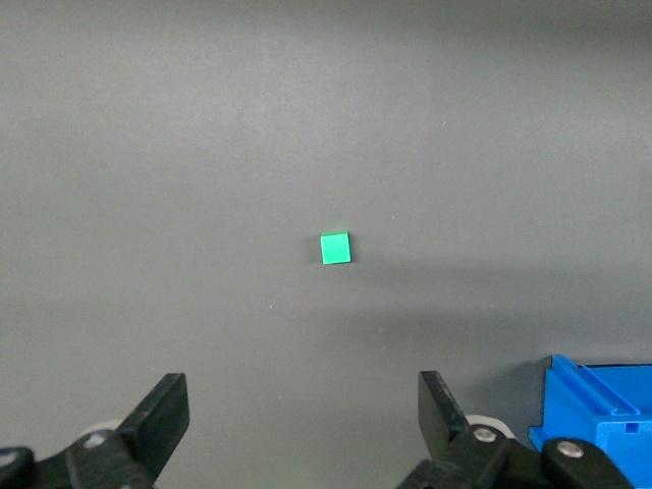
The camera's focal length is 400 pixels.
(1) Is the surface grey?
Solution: Yes, the surface is grey.
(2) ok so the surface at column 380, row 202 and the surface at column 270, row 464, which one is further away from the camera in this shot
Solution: the surface at column 270, row 464
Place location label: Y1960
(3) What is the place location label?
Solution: It is Y1960.
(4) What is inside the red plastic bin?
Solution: The plastic bin is blue, not red.
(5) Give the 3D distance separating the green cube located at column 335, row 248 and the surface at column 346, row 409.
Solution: around 9.9 inches
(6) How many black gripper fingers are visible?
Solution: There are two black gripper fingers.
